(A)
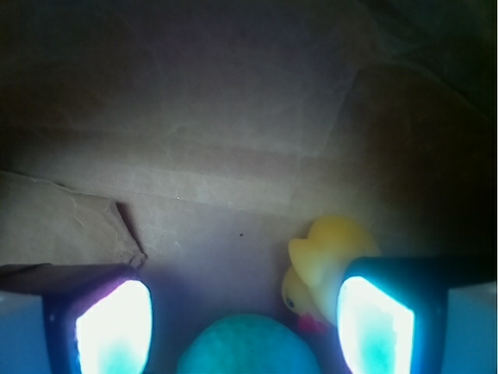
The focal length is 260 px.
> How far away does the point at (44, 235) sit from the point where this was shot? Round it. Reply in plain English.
Roughly 8 centimeters.
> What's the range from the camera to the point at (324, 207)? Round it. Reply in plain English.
8 centimeters from the camera.
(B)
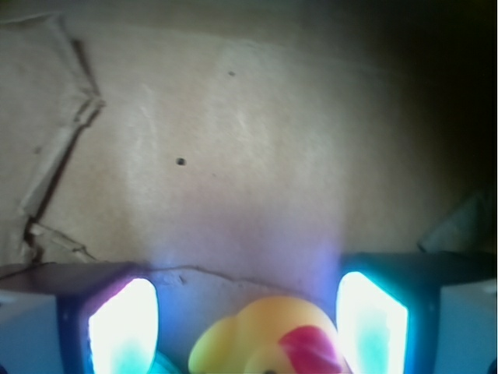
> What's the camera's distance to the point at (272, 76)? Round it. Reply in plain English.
11 centimeters from the camera.
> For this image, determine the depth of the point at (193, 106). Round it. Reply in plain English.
The camera is 11 centimeters from the point at (193, 106).
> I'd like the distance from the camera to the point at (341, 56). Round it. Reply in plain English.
The point at (341, 56) sits about 11 centimeters away.
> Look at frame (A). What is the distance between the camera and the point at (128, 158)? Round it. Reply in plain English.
Somewhere near 8 centimeters.
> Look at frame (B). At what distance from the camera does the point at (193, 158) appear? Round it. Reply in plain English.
Maybe 11 centimeters.
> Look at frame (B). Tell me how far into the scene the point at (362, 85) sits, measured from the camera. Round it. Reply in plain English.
It's about 11 centimeters away.
